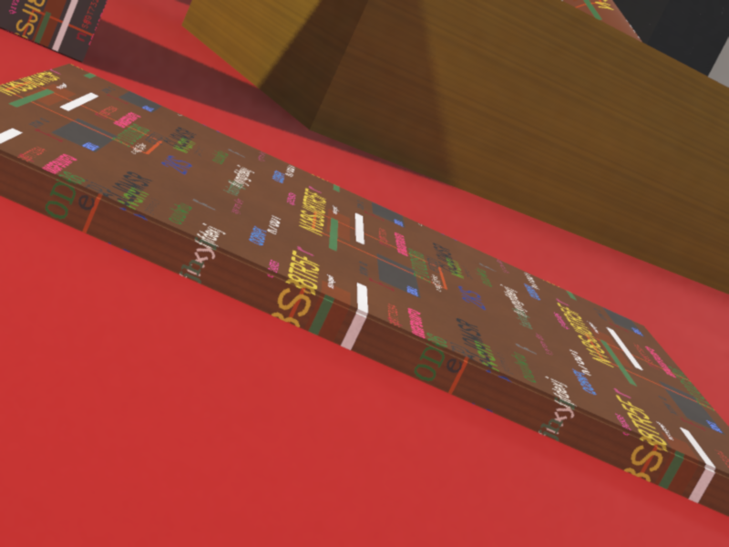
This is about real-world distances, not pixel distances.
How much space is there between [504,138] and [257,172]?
318mm

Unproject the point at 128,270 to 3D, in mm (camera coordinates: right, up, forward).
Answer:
(-55, 1, 281)

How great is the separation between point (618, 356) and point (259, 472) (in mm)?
209

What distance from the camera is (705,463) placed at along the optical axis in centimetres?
31.0

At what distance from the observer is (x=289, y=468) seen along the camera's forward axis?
0.216 metres

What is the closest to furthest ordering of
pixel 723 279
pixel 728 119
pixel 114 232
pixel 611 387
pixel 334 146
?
pixel 114 232, pixel 611 387, pixel 334 146, pixel 728 119, pixel 723 279

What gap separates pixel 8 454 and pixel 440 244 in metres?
0.276

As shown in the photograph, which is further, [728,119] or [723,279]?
[723,279]

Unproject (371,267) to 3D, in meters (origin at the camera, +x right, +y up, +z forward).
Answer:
(0.002, 0.002, 0.350)

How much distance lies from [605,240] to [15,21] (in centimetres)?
39.8

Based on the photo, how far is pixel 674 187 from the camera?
30.11 inches

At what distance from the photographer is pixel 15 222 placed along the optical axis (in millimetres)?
276

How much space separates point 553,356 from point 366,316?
0.241ft

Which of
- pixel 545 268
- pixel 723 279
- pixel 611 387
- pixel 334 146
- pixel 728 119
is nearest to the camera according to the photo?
pixel 611 387

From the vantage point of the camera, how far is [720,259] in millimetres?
805

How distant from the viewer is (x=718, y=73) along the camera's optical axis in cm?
408.4

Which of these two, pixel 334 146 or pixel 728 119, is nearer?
pixel 334 146

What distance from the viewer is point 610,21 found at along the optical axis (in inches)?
33.86

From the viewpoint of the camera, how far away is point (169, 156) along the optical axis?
0.369 m

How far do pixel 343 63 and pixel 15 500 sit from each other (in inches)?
19.68

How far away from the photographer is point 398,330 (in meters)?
0.301

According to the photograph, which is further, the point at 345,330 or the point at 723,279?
the point at 723,279

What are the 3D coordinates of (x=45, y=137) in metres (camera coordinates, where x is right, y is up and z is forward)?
(-0.084, 0.036, 0.320)
